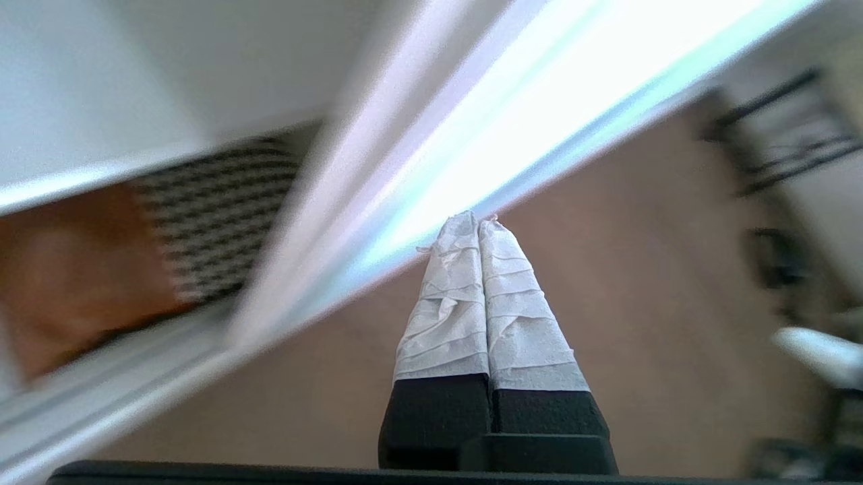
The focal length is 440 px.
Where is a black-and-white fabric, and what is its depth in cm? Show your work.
Position in the image: (214, 197)
Edges: (163, 243), (286, 194)
Span in the image = √((286 - 163)² + (243 - 194)²) = 132 px
Physical span ≈ 17.7 cm
Depth = focal length × physical span / span in the image = 440 × 17.7 / 132 = 59.0 cm
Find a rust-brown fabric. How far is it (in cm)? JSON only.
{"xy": [85, 275], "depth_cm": 48.8}
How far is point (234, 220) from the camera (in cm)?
60.4
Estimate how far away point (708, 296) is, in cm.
151.9
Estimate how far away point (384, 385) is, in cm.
82.0
